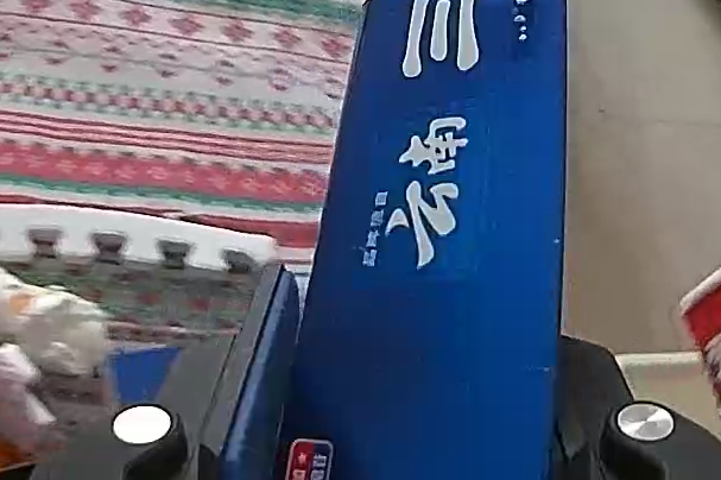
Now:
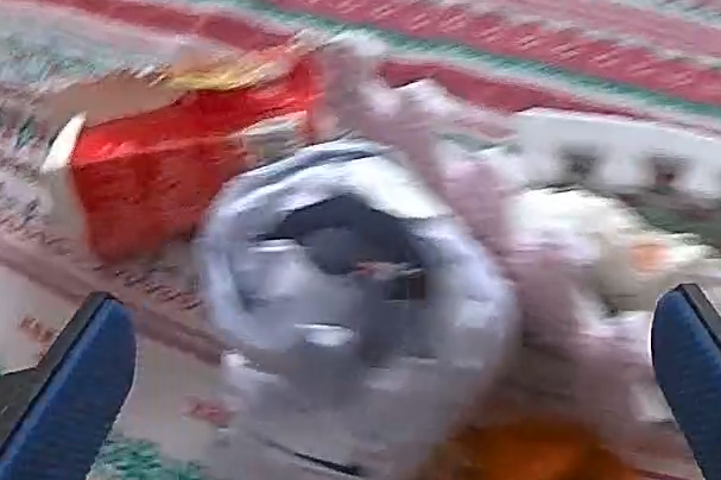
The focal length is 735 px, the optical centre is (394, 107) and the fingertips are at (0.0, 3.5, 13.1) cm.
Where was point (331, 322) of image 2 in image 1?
out of view
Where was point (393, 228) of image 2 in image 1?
out of view
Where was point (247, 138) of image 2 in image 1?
out of view
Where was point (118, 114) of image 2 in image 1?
out of view
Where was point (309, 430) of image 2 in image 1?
out of view
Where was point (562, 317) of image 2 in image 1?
out of view
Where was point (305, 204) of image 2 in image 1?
out of view
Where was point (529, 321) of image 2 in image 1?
out of view
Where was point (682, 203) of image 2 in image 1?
[64, 262]
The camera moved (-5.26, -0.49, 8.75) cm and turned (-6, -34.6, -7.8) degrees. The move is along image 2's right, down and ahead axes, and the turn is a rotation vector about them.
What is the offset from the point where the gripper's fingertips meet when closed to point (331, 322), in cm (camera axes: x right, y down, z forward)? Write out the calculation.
Match in image 1: out of view, so can't triangulate
Estimated depth ~ 13.3 cm
Right of the camera = (x - centre x) * depth / focal length = (331 - 394) * 13.3 / 735 = -1.1 cm
Down from the camera = (y - centre y) * depth / focal length = (322 - 107) * 13.3 / 735 = 3.9 cm
Offset = (right, down, depth) - fingertips = (-1.1, 3.9, 13.3) - (0.0, 3.5, 13.1) = (-1.1, 0.4, 0.2) cm
Between the fingers? yes
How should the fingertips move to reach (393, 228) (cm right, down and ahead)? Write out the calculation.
Match in image 1: out of view, so can't triangulate
Estimated depth ~ 13.8 cm
Right of the camera = (x - centre x) * depth / focal length = (393 - 394) * 13.8 / 735 = 0.0 cm
Down from the camera = (y - centre y) * depth / focal length = (228 - 107) * 13.8 / 735 = 2.3 cm
Offset = (right, down, depth) - fingertips = (0.0, 2.3, 13.8) - (0.0, 3.5, 13.1) = (0.0, -1.2, 0.7) cm
Between the fingers? maybe
